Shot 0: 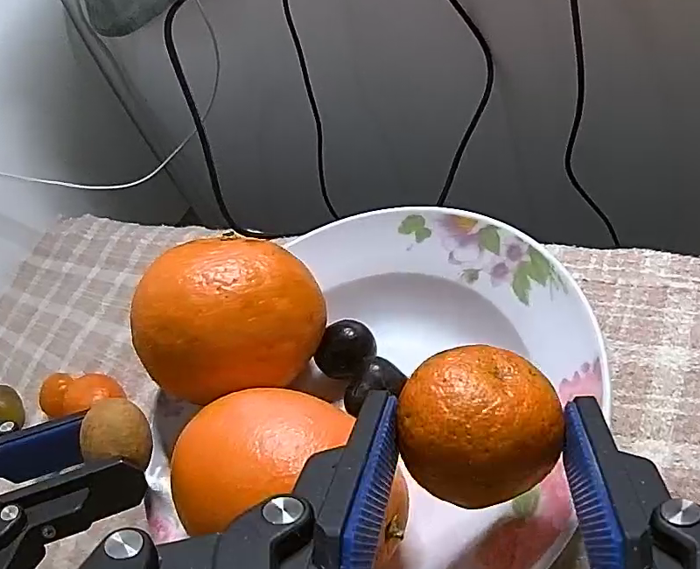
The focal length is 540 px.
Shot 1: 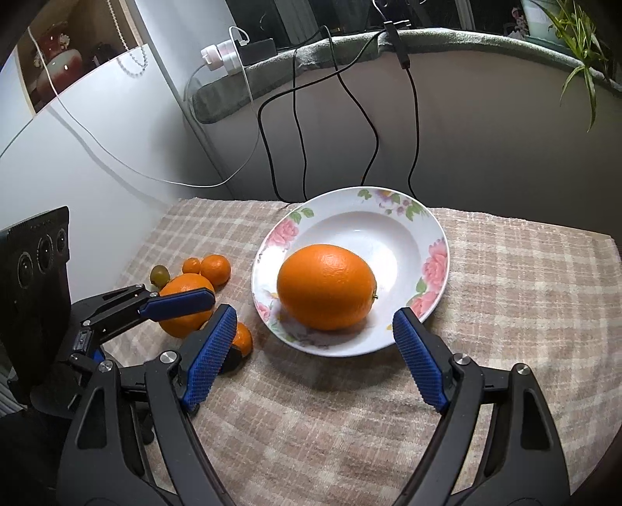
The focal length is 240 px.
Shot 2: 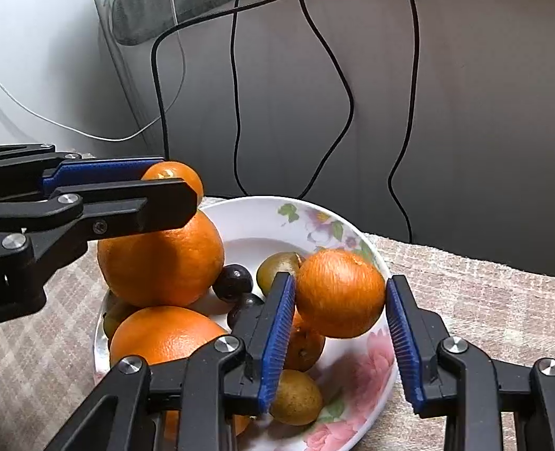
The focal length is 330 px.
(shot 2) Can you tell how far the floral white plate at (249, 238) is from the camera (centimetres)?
21.4
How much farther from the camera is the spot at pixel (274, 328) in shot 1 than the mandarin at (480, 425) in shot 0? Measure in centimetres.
7.4
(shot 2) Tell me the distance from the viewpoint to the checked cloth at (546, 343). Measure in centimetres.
12.9
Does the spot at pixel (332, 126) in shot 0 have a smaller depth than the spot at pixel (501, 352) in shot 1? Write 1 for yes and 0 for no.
0
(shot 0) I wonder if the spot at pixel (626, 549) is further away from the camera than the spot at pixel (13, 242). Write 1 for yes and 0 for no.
0
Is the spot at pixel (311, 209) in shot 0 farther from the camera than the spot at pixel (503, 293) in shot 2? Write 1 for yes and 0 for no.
1
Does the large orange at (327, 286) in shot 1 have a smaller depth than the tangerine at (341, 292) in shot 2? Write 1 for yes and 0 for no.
0
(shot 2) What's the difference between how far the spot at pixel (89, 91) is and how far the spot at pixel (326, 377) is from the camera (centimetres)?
30.3
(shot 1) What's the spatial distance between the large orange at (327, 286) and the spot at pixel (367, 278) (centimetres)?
2.8
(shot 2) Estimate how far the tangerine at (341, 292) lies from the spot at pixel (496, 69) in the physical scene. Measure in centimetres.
22.6
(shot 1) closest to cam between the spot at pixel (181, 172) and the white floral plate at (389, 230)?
white floral plate at (389, 230)
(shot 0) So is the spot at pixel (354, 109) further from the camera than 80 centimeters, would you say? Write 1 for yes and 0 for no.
0
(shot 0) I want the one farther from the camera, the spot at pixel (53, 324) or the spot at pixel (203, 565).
spot at pixel (53, 324)
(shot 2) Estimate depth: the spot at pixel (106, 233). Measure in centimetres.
9.4
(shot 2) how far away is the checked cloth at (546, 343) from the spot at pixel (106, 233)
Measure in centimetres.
21.9
